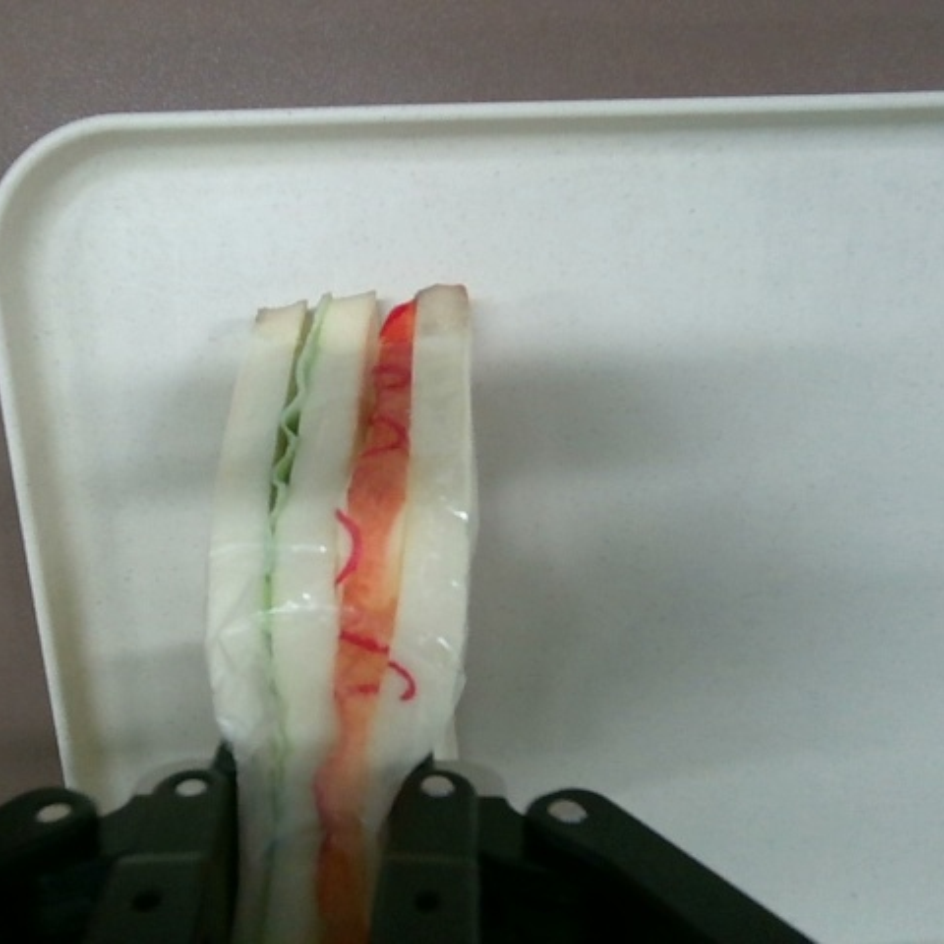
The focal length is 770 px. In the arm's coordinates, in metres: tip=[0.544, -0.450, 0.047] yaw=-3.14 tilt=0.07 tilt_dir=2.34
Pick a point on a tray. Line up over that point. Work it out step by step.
Tray: pixel (746, 388)
Where the gripper would land: (338, 726)
Gap right in the image ≈ 0.106 m
Gap up in the image ≈ 0.067 m
Image right, in the arm's axes = (cos(yaw), sin(yaw)) = (cos(-3.14), sin(-3.14)) = (-1.000, -0.002)
Image up, in the arm's axes = (-sin(yaw), cos(yaw)) = (0.002, -1.000)
Move = gap right × image right + gap up × image up = 0.106 × (-1.000, -0.002) + 0.067 × (0.002, -1.000) = (-0.106, -0.067) m
Target = tip + move = (0.544, -0.450) + (-0.106, -0.067) = (0.438, -0.517) m
Distance to move = √((-0.106)² + (-0.067)²) = 0.125 m
Lined up already (within 0.02 m)? 0.125 ≥ 0.02, so no
